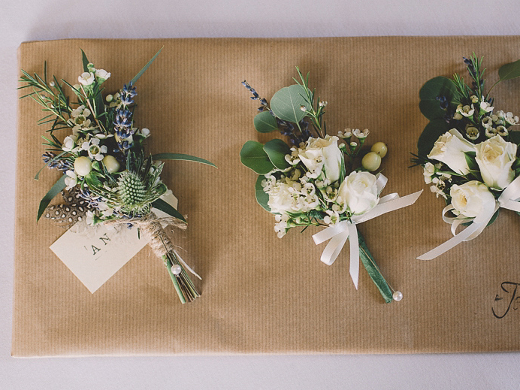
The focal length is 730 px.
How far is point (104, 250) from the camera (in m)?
0.42
